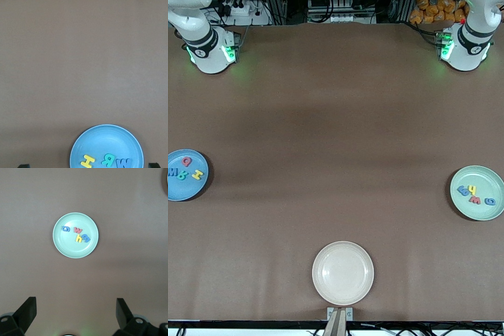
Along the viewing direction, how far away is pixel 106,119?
~0.556 m
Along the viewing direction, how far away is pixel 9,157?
~0.566 m
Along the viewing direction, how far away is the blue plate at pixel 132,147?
~0.533 m
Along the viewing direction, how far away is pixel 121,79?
~0.566 m
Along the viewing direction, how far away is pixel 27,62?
~0.593 m
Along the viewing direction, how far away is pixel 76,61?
~0.582 m
